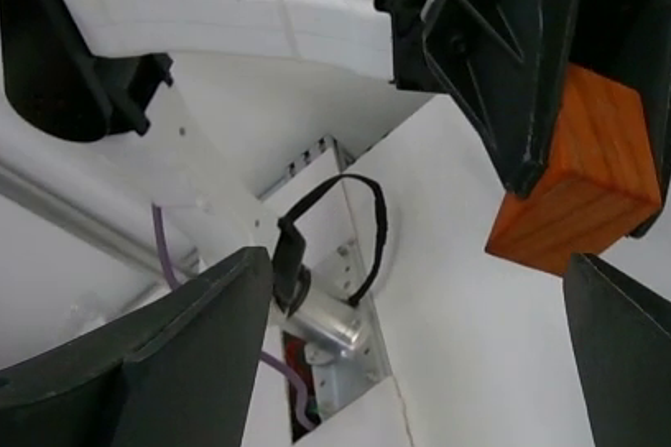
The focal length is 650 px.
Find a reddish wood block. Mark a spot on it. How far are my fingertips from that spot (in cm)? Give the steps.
Where the fingertips would meet: at (412, 269), depth ≈ 14.9 cm
Reddish wood block: at (597, 191), depth ≈ 16.1 cm
Forward = object depth - fingertip depth = 16.1 - 14.9 = 1.2 cm
Right of the fingertips ≈ 4.6 cm
Down from the fingertips ≈ -1.8 cm
Total distance = √(forward² + right² + down²) = √(1.2² + 4.6² + (-1.8)²) = 5.1 cm
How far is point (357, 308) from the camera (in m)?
0.686
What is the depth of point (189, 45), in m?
0.362
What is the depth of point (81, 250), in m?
0.896
